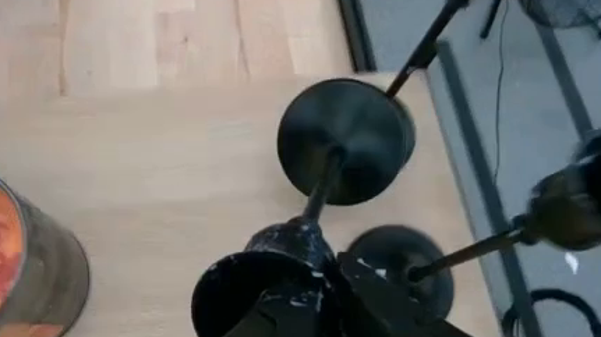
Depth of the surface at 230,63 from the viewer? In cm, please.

approximately 47.7 cm

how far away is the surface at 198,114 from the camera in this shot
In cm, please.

approximately 28.9 cm

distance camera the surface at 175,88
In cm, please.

approximately 29.3 cm

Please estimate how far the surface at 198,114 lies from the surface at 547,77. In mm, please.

approximately 1720 mm

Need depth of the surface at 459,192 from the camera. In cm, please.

approximately 29.9 cm

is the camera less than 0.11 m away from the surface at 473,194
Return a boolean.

false

